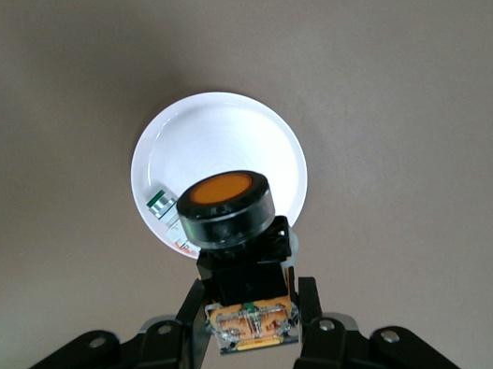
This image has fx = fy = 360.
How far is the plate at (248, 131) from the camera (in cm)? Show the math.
Physical span: about 18.1 cm
Opposite edges: (134, 197), (297, 141)
Apparent span = sqrt((297 - 134)^2 + (197 - 141)^2) = 172 px
Depth = focal length * physical span / apparent span = 360 * 18.1 / 172 = 37.9 cm
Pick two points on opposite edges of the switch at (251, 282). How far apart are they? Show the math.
Physical span: about 7.1 cm
Opposite edges: (222, 172), (269, 346)
Apparent span = sqrt((269 - 222)^2 + (346 - 172)^2) = 180 px
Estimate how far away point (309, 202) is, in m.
0.407
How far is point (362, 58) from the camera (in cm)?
37.8
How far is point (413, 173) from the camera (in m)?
0.406
